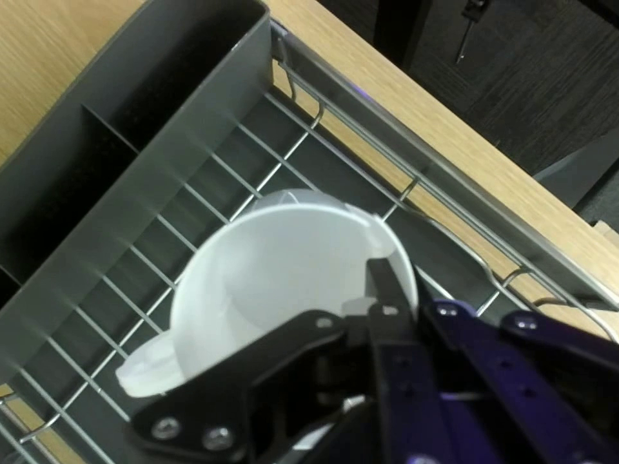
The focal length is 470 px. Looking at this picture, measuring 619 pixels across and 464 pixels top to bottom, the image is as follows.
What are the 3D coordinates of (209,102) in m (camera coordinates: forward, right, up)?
(0.274, -0.058, 0.075)

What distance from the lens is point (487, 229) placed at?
0.30m

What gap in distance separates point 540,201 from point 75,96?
13.39 inches

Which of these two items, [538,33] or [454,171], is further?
[538,33]

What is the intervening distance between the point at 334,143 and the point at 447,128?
10.6 cm

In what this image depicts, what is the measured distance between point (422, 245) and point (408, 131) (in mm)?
101

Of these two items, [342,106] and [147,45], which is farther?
[342,106]

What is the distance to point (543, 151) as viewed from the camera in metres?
1.18

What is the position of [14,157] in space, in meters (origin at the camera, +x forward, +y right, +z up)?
(0.253, -0.158, 0.040)

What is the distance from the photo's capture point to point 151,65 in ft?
0.95

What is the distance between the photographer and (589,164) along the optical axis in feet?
2.38

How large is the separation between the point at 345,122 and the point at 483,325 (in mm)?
236

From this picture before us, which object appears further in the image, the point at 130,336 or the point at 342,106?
the point at 130,336

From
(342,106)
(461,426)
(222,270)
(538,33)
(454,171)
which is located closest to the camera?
(461,426)

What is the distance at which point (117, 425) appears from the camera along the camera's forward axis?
1.152 ft

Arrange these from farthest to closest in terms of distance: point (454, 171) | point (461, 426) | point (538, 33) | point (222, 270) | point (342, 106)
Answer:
1. point (538, 33)
2. point (342, 106)
3. point (454, 171)
4. point (222, 270)
5. point (461, 426)

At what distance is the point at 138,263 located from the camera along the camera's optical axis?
1.172 ft

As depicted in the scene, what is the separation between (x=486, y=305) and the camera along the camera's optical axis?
333 mm

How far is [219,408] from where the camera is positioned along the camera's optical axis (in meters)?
0.09

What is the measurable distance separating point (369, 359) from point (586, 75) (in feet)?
4.40

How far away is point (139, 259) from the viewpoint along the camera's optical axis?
357mm

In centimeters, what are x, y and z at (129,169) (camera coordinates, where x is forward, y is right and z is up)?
(25.1, -9.6, 3.3)

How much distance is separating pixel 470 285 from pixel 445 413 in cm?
26.9
